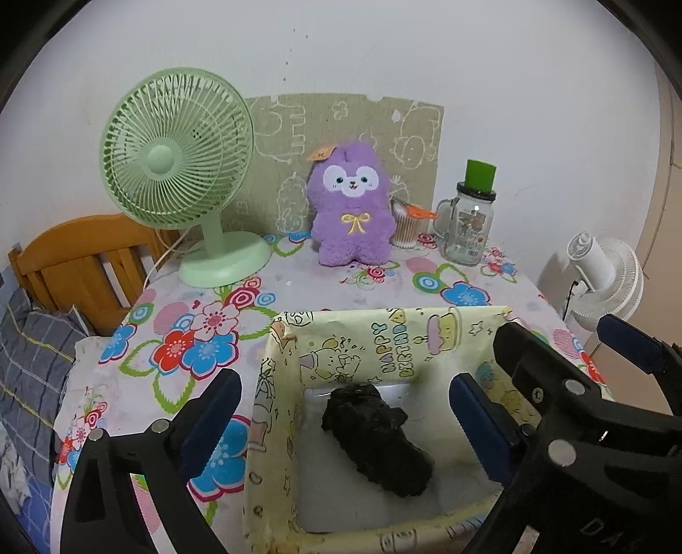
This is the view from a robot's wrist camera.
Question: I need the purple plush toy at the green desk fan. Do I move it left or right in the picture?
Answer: left

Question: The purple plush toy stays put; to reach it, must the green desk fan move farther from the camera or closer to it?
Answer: farther

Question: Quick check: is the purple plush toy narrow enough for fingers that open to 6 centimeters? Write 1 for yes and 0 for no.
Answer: 0

